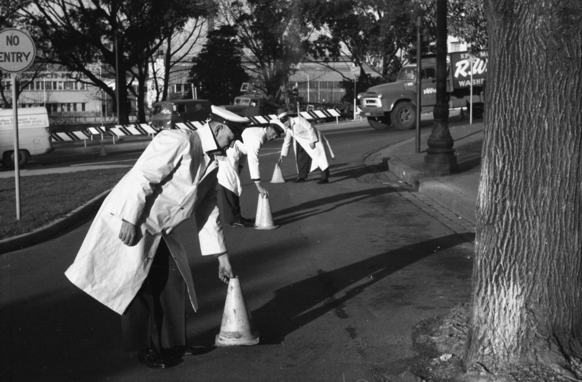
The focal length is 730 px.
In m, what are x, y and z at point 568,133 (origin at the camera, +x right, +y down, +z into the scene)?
(1.58, -0.33, 4.18)

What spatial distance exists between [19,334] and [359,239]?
4.71 m

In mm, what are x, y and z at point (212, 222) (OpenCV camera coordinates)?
(-539, 214, 5016)

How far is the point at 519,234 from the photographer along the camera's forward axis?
428 cm

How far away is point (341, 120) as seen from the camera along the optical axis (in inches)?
1681

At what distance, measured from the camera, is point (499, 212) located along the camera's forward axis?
4.35 m

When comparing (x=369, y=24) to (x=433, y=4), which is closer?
(x=433, y=4)

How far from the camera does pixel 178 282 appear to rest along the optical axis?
4898 mm

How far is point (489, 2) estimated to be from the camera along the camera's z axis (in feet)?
14.4

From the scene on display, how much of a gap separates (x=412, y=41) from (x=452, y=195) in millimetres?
32501

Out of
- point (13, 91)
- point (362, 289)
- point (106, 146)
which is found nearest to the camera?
point (362, 289)

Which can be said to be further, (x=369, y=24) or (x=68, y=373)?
(x=369, y=24)

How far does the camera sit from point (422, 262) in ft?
26.0

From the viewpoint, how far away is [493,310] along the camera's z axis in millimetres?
4367

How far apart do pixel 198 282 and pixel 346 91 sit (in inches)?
1779

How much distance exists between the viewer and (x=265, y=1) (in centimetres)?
4488

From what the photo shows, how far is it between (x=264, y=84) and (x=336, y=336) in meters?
45.4

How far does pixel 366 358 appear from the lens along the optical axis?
500 cm

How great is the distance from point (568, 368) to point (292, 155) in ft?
54.5

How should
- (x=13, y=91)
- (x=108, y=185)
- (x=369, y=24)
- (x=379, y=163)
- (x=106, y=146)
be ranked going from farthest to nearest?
(x=369, y=24), (x=106, y=146), (x=379, y=163), (x=108, y=185), (x=13, y=91)

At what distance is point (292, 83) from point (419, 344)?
158 ft

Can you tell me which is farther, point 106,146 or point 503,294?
point 106,146

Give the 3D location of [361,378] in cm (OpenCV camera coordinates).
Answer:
(45, 119, 465)
